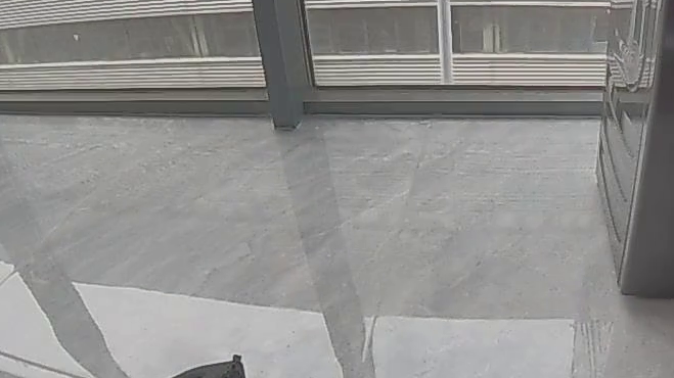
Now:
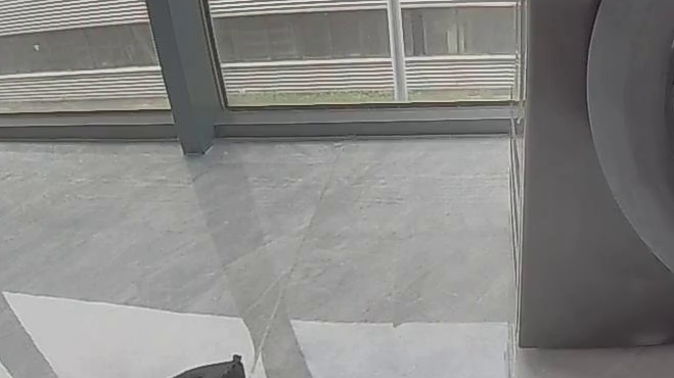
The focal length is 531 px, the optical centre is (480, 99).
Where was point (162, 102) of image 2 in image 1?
[252, 79]
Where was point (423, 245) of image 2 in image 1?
[519, 212]
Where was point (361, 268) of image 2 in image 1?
[463, 231]
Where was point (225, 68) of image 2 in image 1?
[314, 50]
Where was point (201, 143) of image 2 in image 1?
[292, 119]
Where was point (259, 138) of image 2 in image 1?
[348, 115]
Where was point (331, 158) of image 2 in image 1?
[419, 135]
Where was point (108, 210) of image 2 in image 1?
[206, 179]
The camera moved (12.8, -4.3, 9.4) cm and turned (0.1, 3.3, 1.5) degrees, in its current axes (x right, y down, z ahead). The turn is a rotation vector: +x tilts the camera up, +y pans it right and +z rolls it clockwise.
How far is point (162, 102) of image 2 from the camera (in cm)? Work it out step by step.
Same point in image 1: (252, 79)
Lens distortion: too large to triangulate
Estimated depth: about 137.8 cm
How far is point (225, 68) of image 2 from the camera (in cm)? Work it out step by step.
Same point in image 1: (314, 50)
Lens distortion: too large to triangulate
Estimated depth: about 134.8 cm
